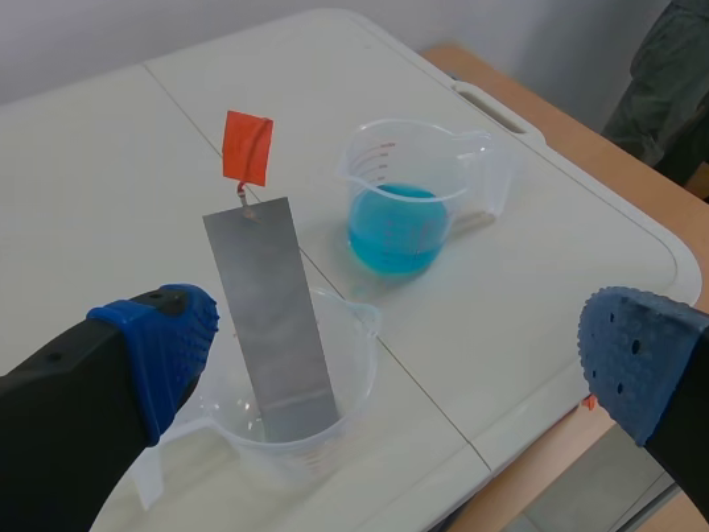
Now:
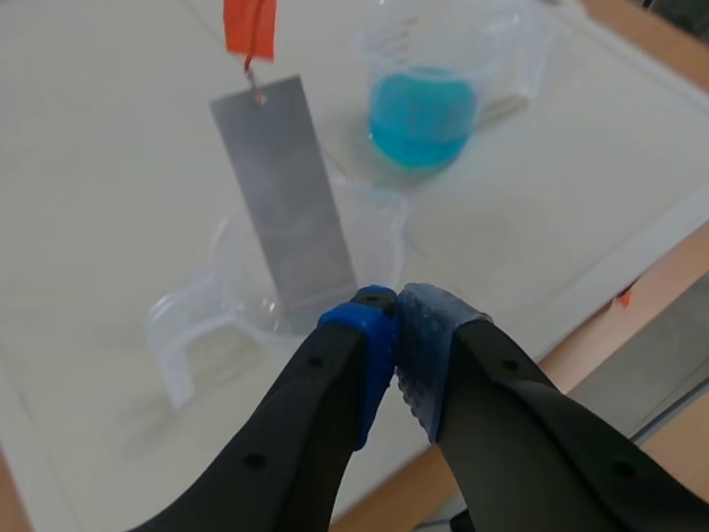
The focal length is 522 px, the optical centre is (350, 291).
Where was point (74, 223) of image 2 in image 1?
[56, 315]
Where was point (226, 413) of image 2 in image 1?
[195, 517]
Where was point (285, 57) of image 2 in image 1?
[273, 166]
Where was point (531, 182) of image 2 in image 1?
[498, 293]
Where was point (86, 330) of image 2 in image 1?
hidden
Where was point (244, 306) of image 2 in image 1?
[220, 405]
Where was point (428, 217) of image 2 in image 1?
[401, 323]
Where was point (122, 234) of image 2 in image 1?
hidden
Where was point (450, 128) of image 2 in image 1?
[424, 241]
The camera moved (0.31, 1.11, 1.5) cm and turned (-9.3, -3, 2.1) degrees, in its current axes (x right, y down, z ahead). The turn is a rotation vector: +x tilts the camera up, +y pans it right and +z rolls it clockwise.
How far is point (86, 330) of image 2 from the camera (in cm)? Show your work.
In image 1: hidden, so can't triangulate
Depth by eye: about 31.3 cm
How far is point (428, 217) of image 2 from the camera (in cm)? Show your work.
In image 1: (401, 323)
Lens distortion: small
With the camera's turn undone = (401, 323) rotated by (9.3, 3, -2.1) degrees = (429, 236)
Parallax in y = 236 - 217 = 19 px
Pixels from centre = 236 - 291 = -55 px
Depth = (focal length * move down - pixels from centre * move ahead) / parallax = (522 * 1.11 - (-55) * 1.5) / 19 = (579.42 - (-82.5)) / 19 = 661.92 / 19 = 34.8 cm
